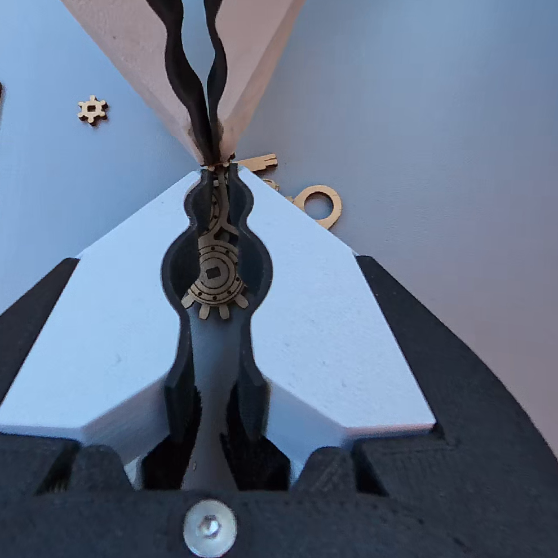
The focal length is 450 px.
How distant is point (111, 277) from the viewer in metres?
0.088

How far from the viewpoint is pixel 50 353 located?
0.241 feet

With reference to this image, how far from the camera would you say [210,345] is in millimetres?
156

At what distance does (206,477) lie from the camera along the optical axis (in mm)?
150

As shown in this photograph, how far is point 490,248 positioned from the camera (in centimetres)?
16.6

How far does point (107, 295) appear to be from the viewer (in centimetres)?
8.4

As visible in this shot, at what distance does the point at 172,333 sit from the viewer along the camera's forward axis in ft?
0.259

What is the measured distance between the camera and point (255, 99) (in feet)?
0.406

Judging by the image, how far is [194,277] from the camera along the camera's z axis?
0.110 m
